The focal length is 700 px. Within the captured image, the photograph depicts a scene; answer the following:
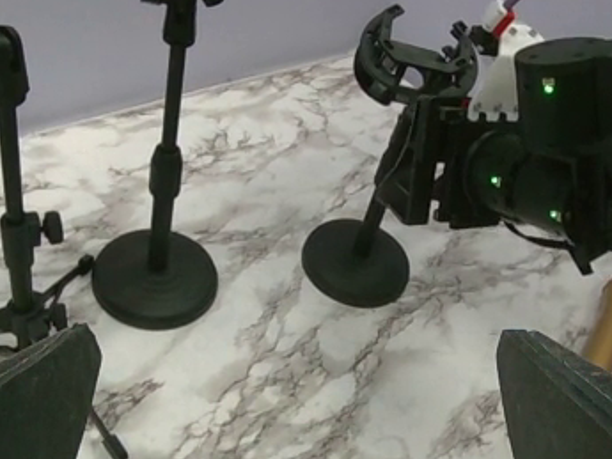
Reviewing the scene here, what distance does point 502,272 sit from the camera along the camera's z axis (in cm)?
74.5

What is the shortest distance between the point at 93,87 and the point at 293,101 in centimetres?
24.7

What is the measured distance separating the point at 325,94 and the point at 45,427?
32.49 inches

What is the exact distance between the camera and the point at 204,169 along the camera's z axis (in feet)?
2.480

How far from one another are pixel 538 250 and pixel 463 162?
32.4 cm

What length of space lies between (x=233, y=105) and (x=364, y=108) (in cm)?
17.5

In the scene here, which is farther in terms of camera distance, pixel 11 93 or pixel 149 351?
pixel 149 351

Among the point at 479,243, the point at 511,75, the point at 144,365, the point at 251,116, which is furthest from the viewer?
the point at 251,116

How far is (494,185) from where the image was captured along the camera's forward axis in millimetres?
478

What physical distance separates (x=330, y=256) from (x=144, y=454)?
0.867 feet

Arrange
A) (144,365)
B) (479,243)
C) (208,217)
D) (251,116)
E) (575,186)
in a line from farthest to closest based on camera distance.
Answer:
(251,116), (479,243), (208,217), (144,365), (575,186)

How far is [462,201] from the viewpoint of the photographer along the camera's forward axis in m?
0.521

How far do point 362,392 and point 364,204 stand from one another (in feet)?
0.814

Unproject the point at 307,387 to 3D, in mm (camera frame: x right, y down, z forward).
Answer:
(2, 134, 584)

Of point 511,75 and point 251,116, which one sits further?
point 251,116

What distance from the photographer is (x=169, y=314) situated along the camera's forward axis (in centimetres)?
59.1

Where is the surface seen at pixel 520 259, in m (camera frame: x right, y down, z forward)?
(0.240, 0.034, 0.766)

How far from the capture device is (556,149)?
1.345 ft

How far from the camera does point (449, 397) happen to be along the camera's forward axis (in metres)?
0.608

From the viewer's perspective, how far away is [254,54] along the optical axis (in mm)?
898

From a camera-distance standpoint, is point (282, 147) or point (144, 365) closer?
point (144, 365)

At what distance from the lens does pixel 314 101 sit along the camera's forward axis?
0.900 m

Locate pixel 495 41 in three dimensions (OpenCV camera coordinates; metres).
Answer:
(0.136, -0.134, 0.499)
